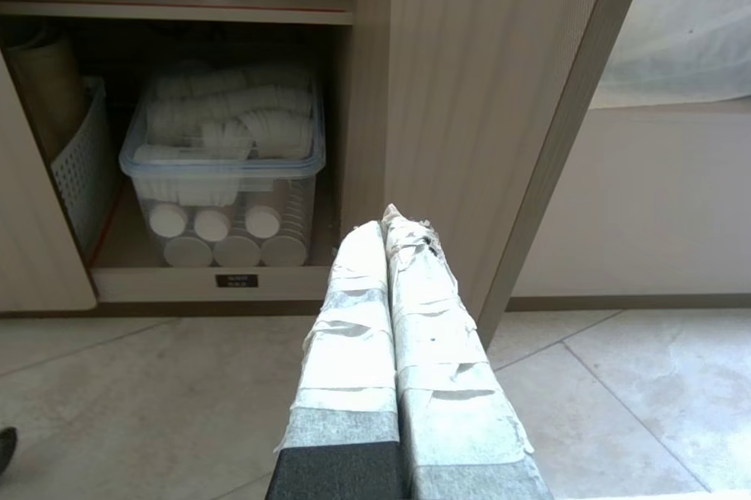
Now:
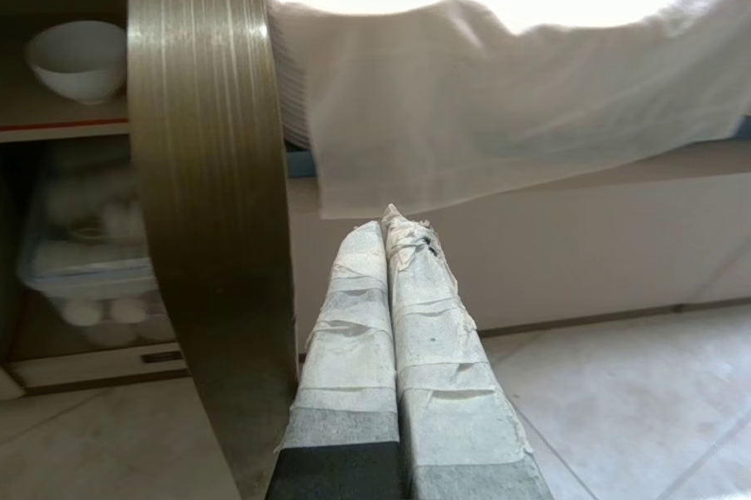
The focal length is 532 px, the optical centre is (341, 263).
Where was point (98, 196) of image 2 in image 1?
[197, 119]
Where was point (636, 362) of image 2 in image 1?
[726, 347]
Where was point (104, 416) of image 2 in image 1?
[169, 341]
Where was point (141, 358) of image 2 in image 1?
[216, 279]
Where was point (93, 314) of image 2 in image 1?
[178, 223]
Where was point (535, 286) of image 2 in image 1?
[622, 242]
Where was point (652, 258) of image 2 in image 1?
[746, 223]
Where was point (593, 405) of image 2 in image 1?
[681, 382]
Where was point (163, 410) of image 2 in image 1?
[228, 341]
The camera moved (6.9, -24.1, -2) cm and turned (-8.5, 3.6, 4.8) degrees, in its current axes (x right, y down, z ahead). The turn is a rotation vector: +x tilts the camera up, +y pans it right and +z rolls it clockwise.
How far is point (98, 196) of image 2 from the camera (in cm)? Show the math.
Same point in image 1: (197, 119)
Lens distortion: small
Without the rotation = (197, 119) rotated by (8.5, -3.6, -4.8) degrees = (136, 41)
Parallax in y = 41 - 196 = -155 px
Pixels from centre = 41 - 263 = -222 px
Depth = (focal length * move down - pixels from centre * move ahead) / parallax = (532 * (-24.1) - (-222) * (-2)) / (-155) = (-12821.2 - 444) / (-155) = -13265.2 / (-155) = 85.6 cm
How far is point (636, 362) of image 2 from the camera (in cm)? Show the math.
Same point in image 1: (726, 347)
Lens distortion: small
Without the rotation = (726, 347) rotated by (8.5, -3.6, -4.8) degrees = (677, 236)
Parallax in y = 236 - 362 = -126 px
Pixels from centre = 236 - 263 = -27 px
Depth = (focal length * move down - pixels from centre * move ahead) / parallax = (532 * (-24.1) - (-27) * (-2)) / (-126) = (-12821.2 - 54) / (-126) = -12875.2 / (-126) = 102.2 cm
